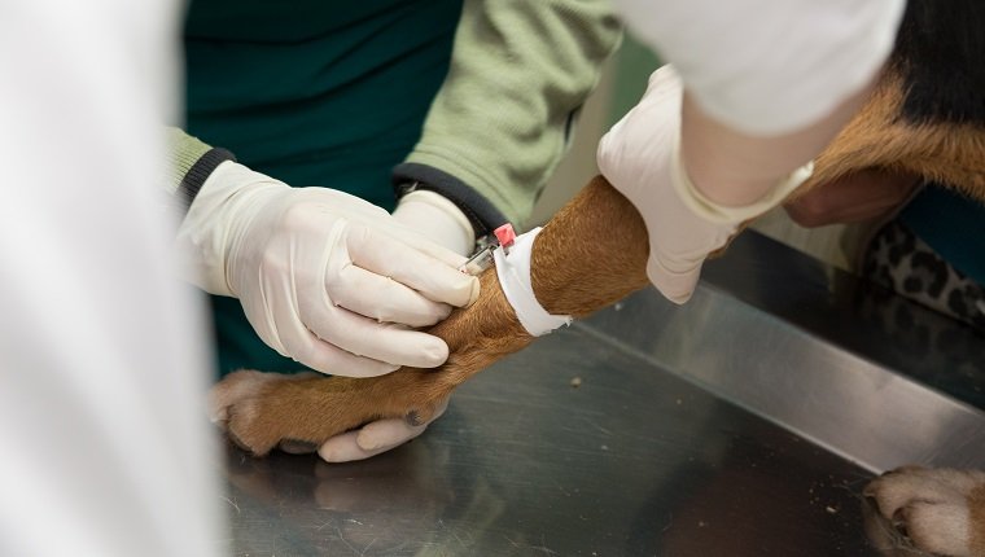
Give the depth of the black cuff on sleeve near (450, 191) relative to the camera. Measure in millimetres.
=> 1097
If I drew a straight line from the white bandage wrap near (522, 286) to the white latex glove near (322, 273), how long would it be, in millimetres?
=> 117
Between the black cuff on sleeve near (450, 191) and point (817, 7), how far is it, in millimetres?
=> 514
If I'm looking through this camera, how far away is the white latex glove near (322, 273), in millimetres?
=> 972
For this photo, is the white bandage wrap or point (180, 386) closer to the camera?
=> point (180, 386)
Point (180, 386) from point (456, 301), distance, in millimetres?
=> 417
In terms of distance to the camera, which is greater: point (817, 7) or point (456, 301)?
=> point (456, 301)
